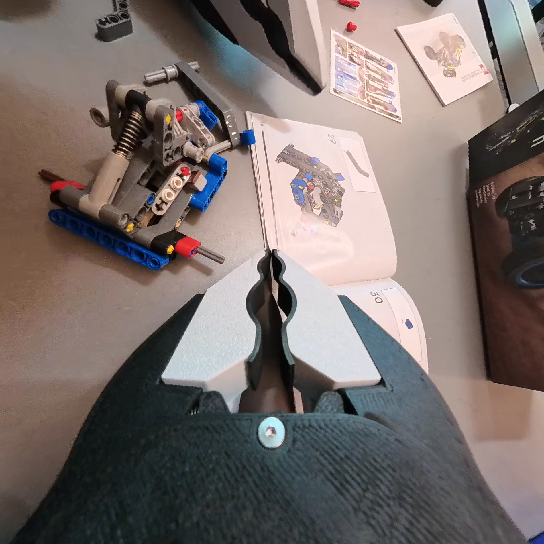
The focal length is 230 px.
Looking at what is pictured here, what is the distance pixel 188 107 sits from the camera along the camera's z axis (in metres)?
0.120

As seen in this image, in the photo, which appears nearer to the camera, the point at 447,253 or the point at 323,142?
the point at 323,142

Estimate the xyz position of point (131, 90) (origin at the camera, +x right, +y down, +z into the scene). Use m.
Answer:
(-0.054, -0.069, 0.088)

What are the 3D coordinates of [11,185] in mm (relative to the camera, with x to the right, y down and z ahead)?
(-131, -43, 116)

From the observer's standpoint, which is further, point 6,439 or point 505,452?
point 505,452

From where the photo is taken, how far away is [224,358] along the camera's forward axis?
0.227 ft

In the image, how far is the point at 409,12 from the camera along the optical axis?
0.928ft

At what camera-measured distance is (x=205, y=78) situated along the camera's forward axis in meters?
0.167

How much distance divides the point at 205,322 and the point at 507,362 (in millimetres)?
249

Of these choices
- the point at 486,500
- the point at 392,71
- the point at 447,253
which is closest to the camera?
the point at 486,500

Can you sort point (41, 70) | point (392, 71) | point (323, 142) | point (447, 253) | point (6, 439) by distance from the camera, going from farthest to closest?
point (392, 71), point (447, 253), point (323, 142), point (41, 70), point (6, 439)

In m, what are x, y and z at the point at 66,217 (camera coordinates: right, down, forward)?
(-0.096, -0.025, 0.107)

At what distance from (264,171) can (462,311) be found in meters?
0.213

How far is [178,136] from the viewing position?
0.111m

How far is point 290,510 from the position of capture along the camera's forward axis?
0.131 feet

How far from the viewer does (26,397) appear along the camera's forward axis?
4.03 inches

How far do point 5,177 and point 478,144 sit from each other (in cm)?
39.3

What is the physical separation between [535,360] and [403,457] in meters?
0.218

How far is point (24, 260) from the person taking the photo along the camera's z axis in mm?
112

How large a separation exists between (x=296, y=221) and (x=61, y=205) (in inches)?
5.15

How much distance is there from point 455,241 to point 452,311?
71 millimetres

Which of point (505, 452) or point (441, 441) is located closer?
point (441, 441)

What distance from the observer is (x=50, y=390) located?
0.106 m
